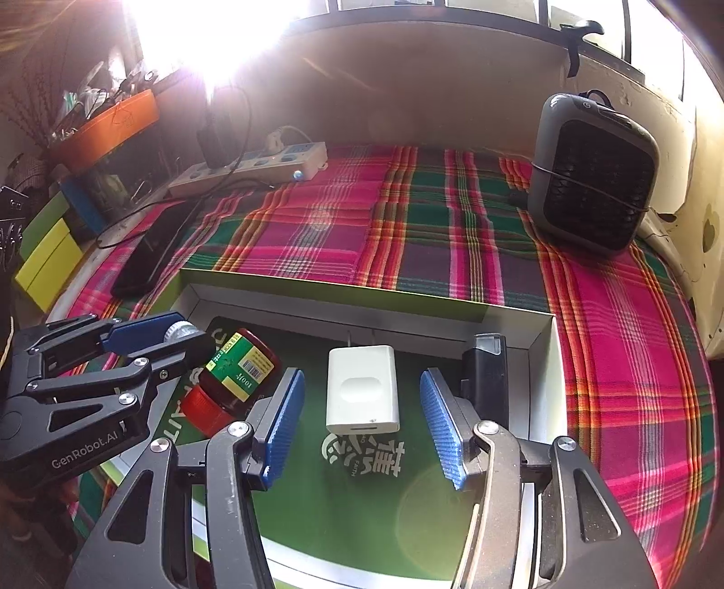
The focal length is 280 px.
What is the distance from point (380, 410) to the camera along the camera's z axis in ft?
0.37

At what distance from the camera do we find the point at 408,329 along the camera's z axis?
0.15 meters

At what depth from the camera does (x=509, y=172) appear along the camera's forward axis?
0.944 feet

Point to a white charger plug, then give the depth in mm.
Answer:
[362, 390], 120 mm

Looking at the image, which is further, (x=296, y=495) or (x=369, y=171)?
(x=369, y=171)

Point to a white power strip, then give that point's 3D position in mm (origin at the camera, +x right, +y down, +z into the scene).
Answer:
[254, 166], at (-135, -176, 307)

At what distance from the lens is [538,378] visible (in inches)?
4.69

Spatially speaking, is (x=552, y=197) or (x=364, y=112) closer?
(x=552, y=197)

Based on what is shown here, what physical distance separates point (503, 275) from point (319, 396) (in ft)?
0.49

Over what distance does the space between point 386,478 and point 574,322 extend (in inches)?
6.20

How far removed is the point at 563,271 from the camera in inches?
7.00

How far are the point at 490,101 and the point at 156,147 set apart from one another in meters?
0.60

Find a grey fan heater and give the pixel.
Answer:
[593, 172]

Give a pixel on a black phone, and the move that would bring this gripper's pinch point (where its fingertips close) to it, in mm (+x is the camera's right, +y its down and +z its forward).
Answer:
[152,249], offset (-236, -98, 117)

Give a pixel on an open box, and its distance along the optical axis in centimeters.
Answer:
(362, 297), 14.3 centimeters

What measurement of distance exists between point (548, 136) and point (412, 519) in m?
0.26

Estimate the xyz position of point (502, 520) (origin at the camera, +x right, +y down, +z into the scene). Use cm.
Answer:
(3.1, 4.8, 4.1)

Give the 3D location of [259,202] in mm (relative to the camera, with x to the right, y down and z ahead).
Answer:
(-112, -112, 279)

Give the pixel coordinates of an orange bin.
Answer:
(109, 123)

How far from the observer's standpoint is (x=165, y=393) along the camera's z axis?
145 mm

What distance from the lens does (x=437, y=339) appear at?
147 millimetres

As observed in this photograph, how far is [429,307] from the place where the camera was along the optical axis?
0.14 meters

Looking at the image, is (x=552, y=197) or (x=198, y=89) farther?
(x=198, y=89)
